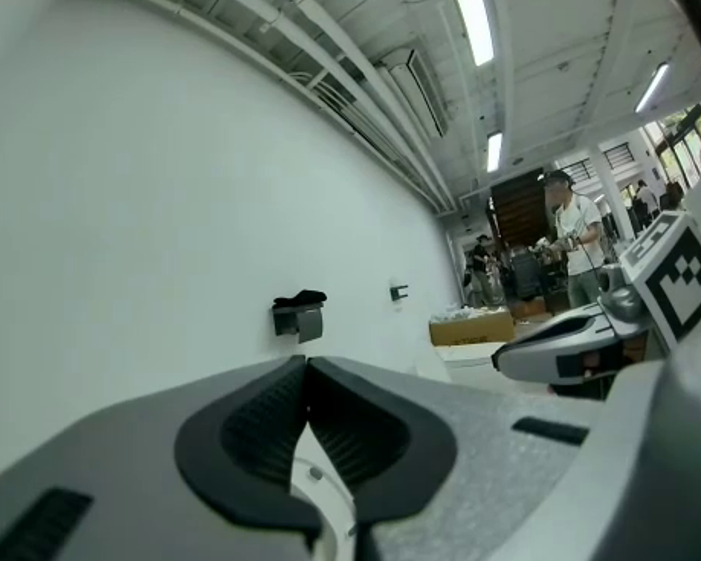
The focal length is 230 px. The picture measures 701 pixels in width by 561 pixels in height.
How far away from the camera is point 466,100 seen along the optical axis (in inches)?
75.75

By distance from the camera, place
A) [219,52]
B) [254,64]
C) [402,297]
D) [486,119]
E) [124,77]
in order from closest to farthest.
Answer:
[124,77] → [219,52] → [254,64] → [402,297] → [486,119]

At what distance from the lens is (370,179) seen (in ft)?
6.546

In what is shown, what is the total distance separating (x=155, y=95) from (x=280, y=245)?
2.469 ft

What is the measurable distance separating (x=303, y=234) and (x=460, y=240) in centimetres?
553.4

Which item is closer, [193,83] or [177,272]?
[177,272]

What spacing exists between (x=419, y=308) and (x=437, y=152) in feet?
7.870

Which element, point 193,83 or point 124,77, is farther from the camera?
point 193,83

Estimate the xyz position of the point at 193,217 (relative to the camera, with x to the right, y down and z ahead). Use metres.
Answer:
(-0.473, -0.182, 0.579)

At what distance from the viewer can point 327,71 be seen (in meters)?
1.138

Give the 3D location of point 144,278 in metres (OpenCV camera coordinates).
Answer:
(-0.509, 0.013, 0.441)

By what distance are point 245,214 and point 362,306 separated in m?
0.841

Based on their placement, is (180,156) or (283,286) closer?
(180,156)

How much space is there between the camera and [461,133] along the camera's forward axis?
2.742 m

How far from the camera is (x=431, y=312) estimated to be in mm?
2664

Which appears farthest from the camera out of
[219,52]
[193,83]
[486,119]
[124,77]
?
[486,119]

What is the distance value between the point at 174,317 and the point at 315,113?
65.15 inches

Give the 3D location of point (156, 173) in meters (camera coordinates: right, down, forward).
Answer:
(-0.562, -0.304, 0.481)

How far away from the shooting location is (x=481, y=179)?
431.4cm

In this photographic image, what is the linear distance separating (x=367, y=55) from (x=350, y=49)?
51.1cm

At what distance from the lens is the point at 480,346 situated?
6.113ft

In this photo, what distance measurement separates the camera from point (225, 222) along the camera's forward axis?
0.679 metres

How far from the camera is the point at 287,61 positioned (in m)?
1.208
